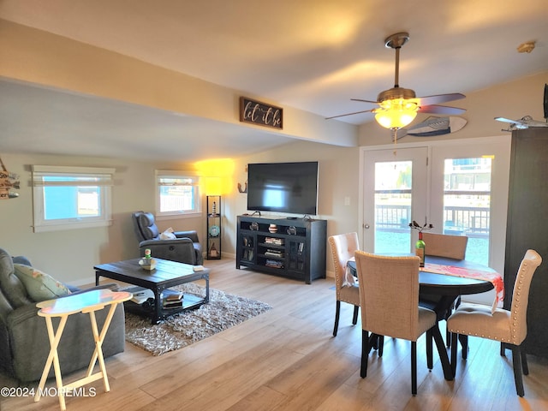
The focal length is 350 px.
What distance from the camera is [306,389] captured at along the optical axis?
2523 millimetres

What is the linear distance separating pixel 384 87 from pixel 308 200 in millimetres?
2224

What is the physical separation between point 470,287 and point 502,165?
7.77 ft

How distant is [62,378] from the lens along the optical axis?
8.61 ft

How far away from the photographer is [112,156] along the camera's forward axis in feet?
17.4

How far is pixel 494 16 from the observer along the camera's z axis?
98.0 inches

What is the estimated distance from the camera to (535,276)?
113 inches

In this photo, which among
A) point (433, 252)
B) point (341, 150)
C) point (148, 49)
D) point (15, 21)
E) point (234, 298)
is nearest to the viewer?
point (15, 21)

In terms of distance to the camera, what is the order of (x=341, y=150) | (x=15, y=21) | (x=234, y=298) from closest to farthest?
1. (x=15, y=21)
2. (x=234, y=298)
3. (x=341, y=150)

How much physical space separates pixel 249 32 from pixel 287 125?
1.67 meters

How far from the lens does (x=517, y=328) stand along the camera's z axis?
7.96 feet

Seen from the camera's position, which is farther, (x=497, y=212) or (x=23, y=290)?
(x=497, y=212)

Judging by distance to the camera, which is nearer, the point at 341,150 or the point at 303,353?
the point at 303,353

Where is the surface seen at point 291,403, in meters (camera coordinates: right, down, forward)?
(0.12, 1.32, 2.36)

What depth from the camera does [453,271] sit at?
2.82m

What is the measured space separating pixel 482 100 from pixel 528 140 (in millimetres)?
1593

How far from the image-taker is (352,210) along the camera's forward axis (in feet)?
17.6

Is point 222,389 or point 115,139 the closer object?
point 222,389

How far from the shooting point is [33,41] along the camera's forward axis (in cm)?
213

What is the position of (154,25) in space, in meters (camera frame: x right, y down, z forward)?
(-0.75, -1.13, 2.22)

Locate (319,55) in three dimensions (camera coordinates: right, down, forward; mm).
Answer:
(370, -1213, 2850)

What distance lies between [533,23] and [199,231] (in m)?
5.80

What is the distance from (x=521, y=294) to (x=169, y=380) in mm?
2564
